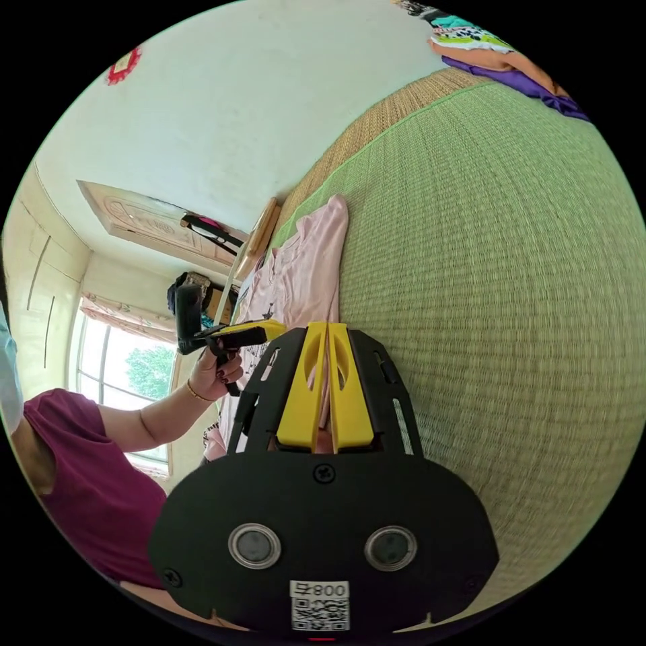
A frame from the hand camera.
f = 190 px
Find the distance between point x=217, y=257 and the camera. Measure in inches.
72.0
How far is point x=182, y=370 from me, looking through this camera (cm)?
253.1
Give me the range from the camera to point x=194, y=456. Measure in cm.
234.5
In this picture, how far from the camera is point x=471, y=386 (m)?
0.077
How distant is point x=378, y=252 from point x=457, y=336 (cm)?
10.3
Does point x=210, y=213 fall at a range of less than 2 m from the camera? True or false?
True.
